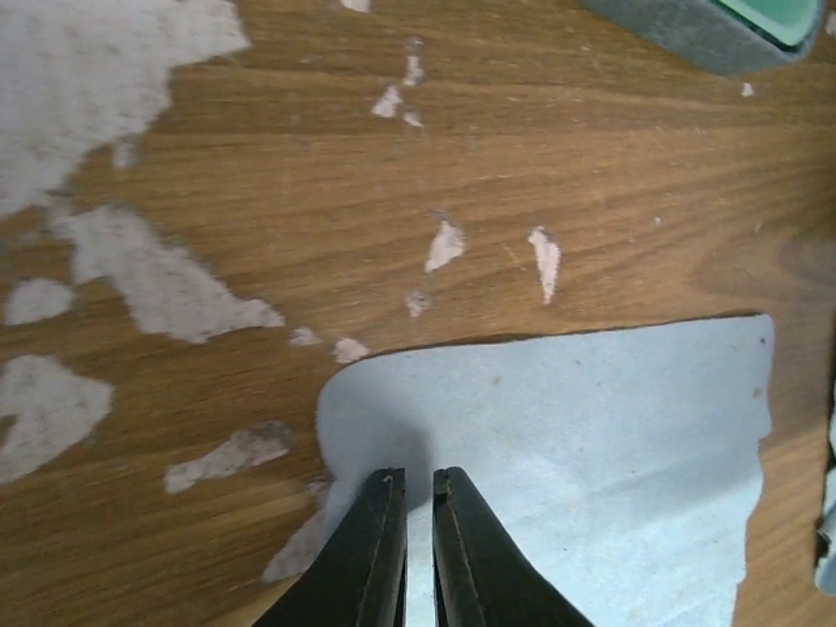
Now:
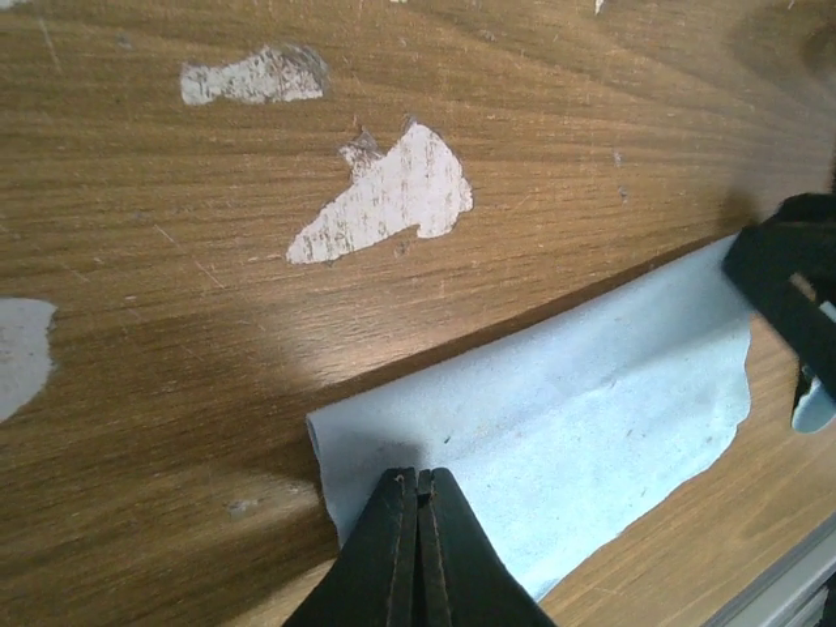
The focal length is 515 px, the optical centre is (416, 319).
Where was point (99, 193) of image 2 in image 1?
[103, 576]
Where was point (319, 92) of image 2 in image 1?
[284, 450]
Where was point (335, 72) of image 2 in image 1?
[297, 431]
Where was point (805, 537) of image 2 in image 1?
out of view
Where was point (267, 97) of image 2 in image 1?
[239, 467]
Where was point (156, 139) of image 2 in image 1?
[147, 525]
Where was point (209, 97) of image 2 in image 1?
[190, 482]
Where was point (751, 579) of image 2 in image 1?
out of view
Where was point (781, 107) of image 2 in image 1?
[760, 312]
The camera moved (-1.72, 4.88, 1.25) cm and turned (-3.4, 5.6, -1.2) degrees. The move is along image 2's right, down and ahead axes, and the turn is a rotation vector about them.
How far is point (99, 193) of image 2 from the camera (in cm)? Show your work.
In image 1: (103, 576)
Lens distortion: small
With the camera's turn undone = (103, 576) rotated by (3.4, -5.6, 1.2) degrees = (34, 547)
Shift in y = 547 - 193 = 354 px
Pixels from centre = 547 - 319 = 228 px
Depth = (focal length * move down - pixels from centre * move ahead) / shift = (515 * 4.88 - 228 * 1.25) / 354 = (2513.2 - 285) / 354 = 2228.2 / 354 = 6.3 cm
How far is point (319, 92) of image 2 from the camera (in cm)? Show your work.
In image 1: (284, 450)
Lens distortion: small
With the camera's turn undone = (284, 450) rotated by (3.4, -5.6, 1.2) degrees = (228, 418)
Shift in y = 418 - 92 = 326 px
Pixels from centre = 418 - 319 = 99 px
Depth = (focal length * move down - pixels from centre * move ahead) / shift = (515 * 4.88 - 99 * 1.25) / 326 = (2513.2 - 123.75) / 326 = 2389.45 / 326 = 7.3 cm
